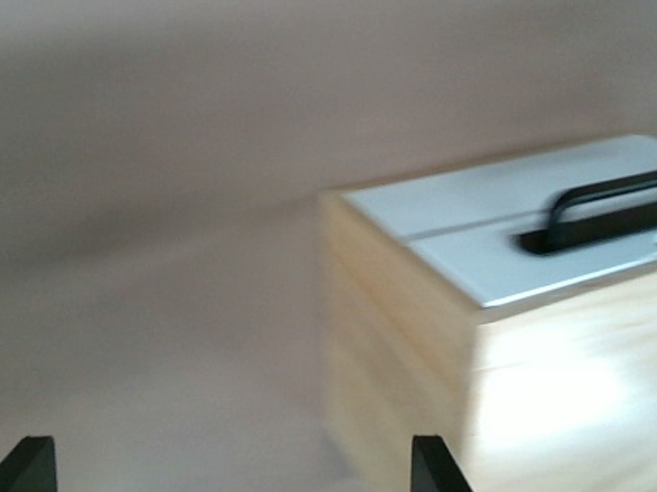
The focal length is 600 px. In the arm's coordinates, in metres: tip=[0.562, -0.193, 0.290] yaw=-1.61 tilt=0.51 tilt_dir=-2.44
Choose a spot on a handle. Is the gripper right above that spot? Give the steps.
Handle: at (642, 197)
Going straight down, the gripper lands at: (103, 132)
Offset right in the picture ≈ 0.333 m
Offset up in the picture ≈ -0.042 m
Picture right, in the arm's axes = (cos(yaw), sin(yaw)) = (cos(-1.61), sin(-1.61)) = (-0.039, -0.999)
Picture up, in the arm's axes = (-sin(yaw), cos(yaw)) = (0.999, -0.039)
Move = offset right × picture right + offset up × picture up = 0.333 × (-0.039, -0.999) + (-0.042) × (0.999, -0.039) = (-0.055, -0.331) m
Goal = tip + move = (0.562, -0.193) + (-0.055, -0.331) = (0.507, -0.524) m
Distance to move = √((-0.055)² + (-0.331)²) = 0.336 m
Lined up (within 0.02 m)? 0.336 ≥ 0.02, so no
